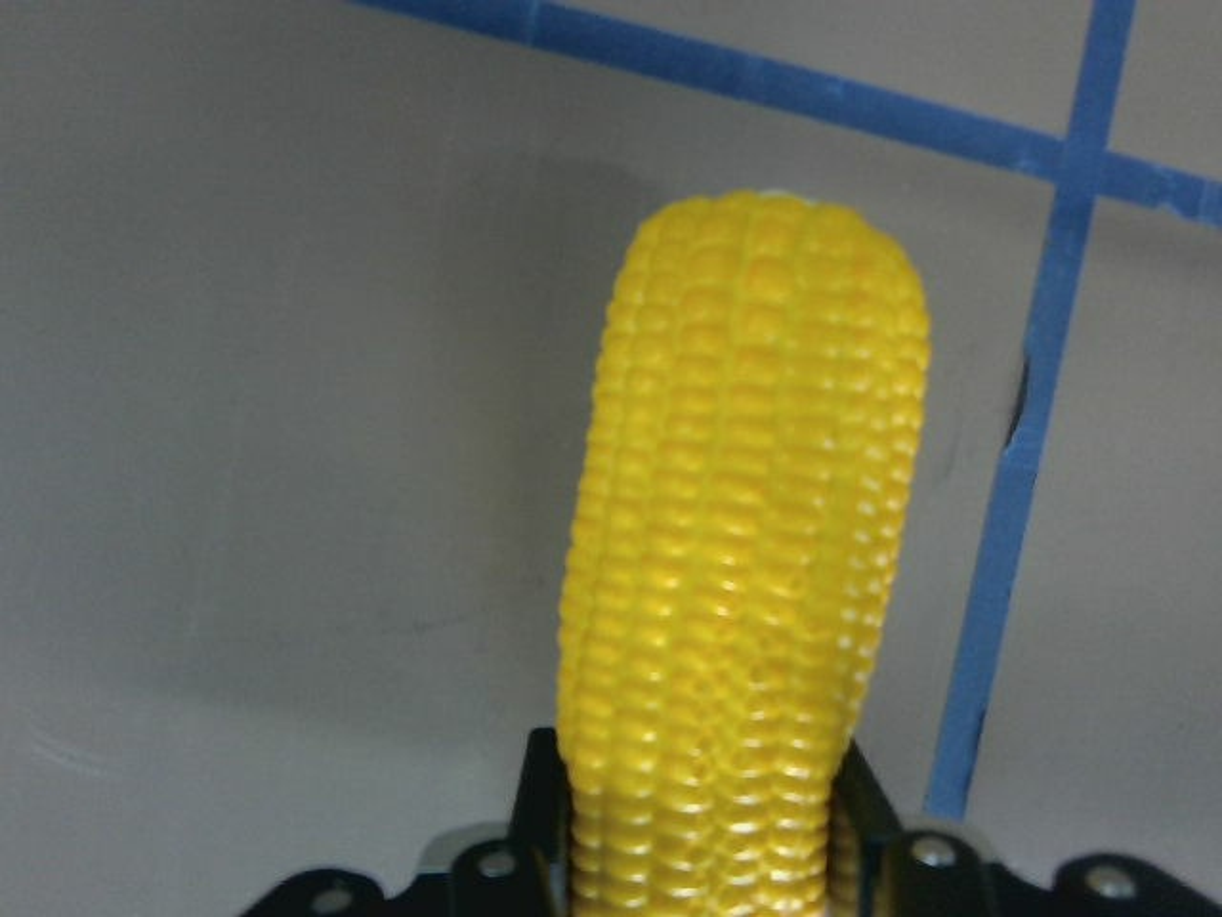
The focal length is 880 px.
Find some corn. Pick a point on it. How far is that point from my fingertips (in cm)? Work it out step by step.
Where the fingertips would meet: pixel (684, 778), depth ≈ 16.0 cm
Corn: pixel (760, 377), depth ≈ 12.5 cm
Forward = object depth - fingertip depth = 12.5 - 16.0 = -3.5 cm
Right of the fingertips ≈ 0.8 cm
Down from the fingertips ≈ -7.0 cm
Straight-line distance = √(forward² + right² + down²) = √((-3.5)² + 0.8² + (-7.0)²) = 7.9 cm
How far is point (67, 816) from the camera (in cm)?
17.1
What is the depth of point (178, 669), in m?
0.173
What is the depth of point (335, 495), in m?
0.175
